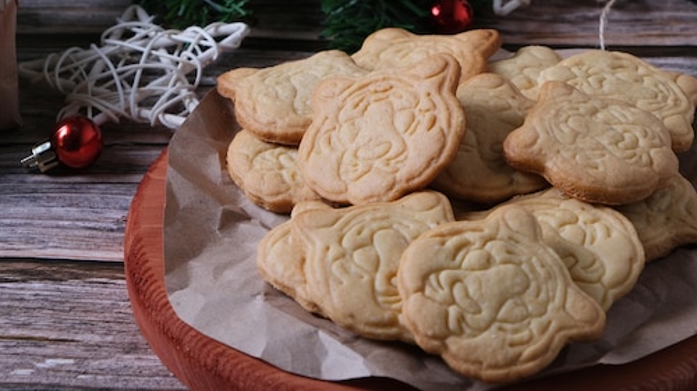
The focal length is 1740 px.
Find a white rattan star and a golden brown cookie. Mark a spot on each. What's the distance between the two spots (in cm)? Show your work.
White rattan star: at (135, 70), depth ≈ 75.6 cm
Golden brown cookie: at (492, 297), depth ≈ 57.2 cm
Gap across the image ≈ 16.9 cm
Depth gap = 75.6 − 57.2 = 18.4 cm
Distance = √(gap across the image² + depth gap²) = √(16.9² + 18.4²) = 25.0 cm
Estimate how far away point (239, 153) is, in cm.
65.1
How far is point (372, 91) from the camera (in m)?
0.641
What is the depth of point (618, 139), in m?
0.627
